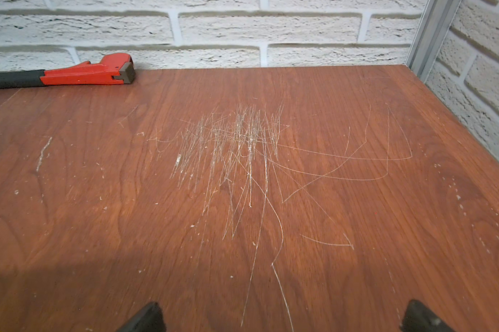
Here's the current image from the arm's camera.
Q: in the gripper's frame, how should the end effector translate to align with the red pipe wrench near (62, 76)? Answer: Left: 11.8in, then up: 2.1in.
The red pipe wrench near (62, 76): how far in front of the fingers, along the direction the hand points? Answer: Around 11.8in.
